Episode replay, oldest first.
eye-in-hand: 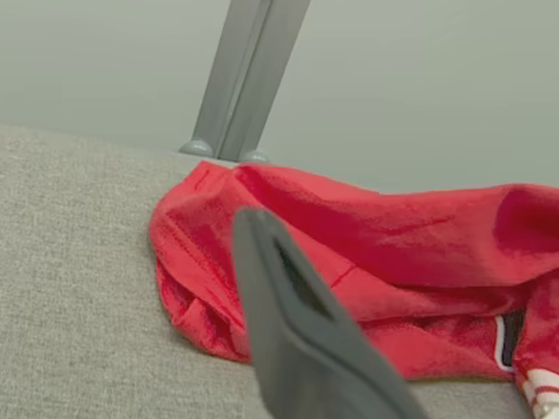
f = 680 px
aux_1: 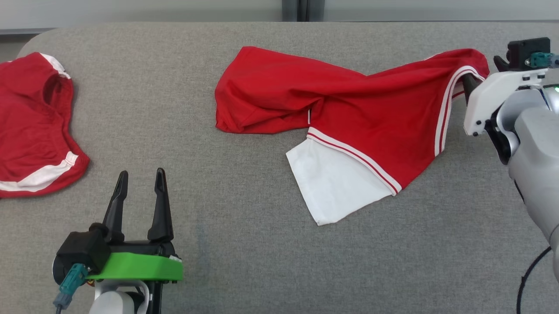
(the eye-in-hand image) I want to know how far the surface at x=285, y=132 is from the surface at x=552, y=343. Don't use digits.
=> fifty centimetres
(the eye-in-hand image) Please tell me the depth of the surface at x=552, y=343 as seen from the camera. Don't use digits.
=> thirty-three centimetres
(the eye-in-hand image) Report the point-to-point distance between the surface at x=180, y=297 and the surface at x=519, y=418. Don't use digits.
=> fourteen centimetres
